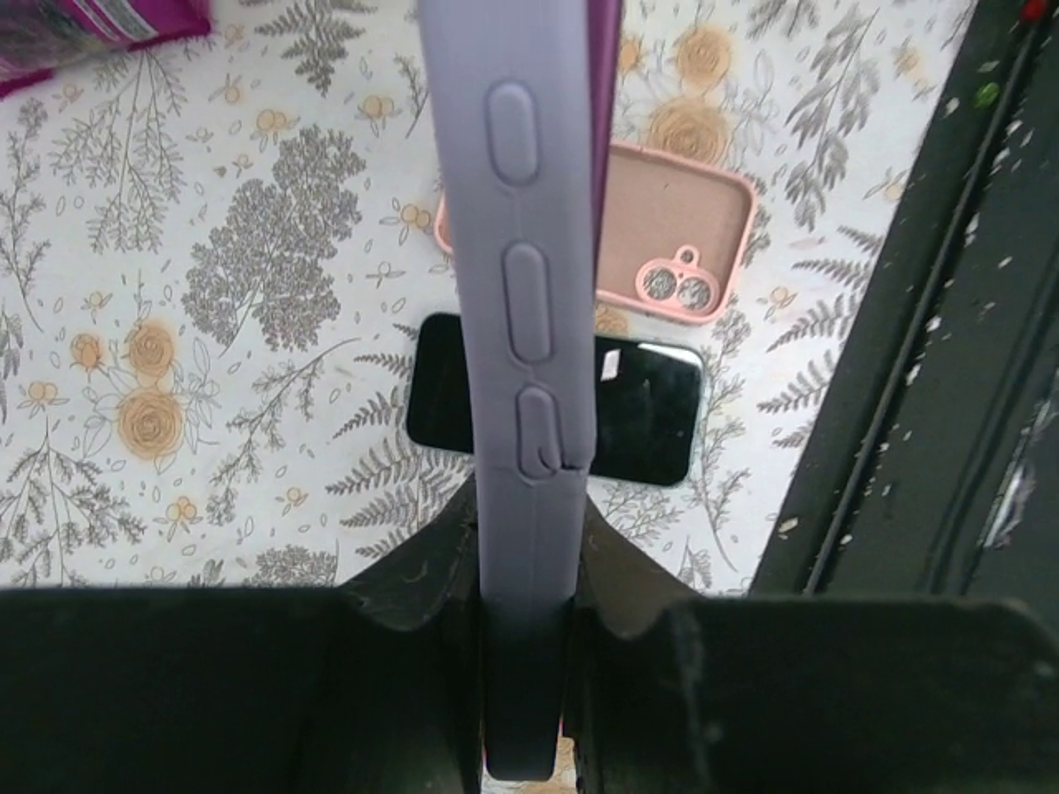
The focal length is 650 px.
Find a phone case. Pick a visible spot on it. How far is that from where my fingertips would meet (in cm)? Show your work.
Where the fingertips would meet: at (523, 486), depth ≈ 14.9 cm
Phone case: at (679, 215), depth ≈ 32.1 cm
Ahead = object depth - fingertip depth = 32.1 - 14.9 = 17.2 cm
Right of the fingertips ≈ 7.5 cm
Down from the fingertips ≈ -11.3 cm
Total distance = sqrt(ahead^2 + right^2 + down^2) = sqrt(17.2^2 + 7.5^2 + (-11.3)^2) = 21.9 cm
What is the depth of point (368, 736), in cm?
5.2
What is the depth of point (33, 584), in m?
0.369
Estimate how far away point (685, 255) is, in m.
0.323
